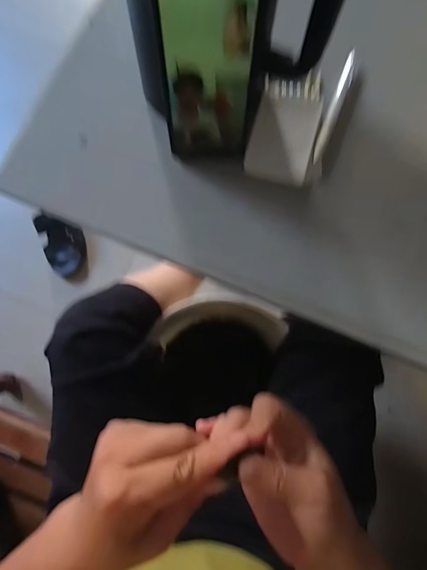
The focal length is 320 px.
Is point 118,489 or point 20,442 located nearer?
point 118,489

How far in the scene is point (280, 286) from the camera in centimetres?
33.8

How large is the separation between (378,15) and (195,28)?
29.3 centimetres

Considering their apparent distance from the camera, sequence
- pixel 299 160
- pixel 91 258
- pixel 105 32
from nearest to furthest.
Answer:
pixel 299 160
pixel 105 32
pixel 91 258

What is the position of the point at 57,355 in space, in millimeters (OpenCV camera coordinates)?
(-213, 97, 432)

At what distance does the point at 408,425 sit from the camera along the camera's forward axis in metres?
0.934

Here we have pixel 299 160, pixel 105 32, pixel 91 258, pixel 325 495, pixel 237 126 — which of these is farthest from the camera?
pixel 91 258

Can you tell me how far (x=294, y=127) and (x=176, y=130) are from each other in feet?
0.439

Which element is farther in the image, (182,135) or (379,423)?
(379,423)

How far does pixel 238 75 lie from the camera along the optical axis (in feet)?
0.913

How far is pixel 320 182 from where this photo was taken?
1.186 ft

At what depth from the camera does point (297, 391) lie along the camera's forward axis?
456 mm

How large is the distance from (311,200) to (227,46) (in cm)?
16.9

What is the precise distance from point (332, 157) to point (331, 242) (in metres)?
0.097

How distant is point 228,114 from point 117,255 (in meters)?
0.679

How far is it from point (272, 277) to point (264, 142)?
150 mm

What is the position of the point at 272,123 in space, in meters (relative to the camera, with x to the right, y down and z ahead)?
(0.065, -0.179, 0.364)

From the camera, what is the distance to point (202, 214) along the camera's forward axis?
1.147 feet

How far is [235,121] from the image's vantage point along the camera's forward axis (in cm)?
32.1

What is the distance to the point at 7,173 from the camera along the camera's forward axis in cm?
36.4

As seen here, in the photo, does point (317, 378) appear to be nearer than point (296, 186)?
No

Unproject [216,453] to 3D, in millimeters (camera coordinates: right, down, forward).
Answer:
(2, 97, 185)

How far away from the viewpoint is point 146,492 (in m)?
0.169
